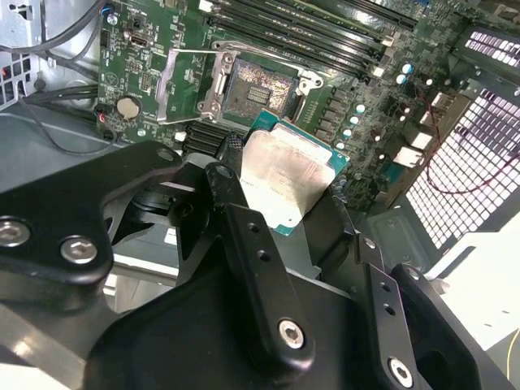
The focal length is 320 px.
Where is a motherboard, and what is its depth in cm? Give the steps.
Location: (349, 69)
Opposite edges: (99, 105), (423, 105)
Span in pixels = 423 - 99 = 324 px
Real span ≈ 30.1 cm
Distance from the camera = focal length × real span / span in pixels = 320 × 30.1 / 324 = 29.7 cm
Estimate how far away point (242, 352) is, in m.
0.062
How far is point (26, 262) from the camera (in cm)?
5.5
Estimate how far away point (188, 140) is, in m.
0.319
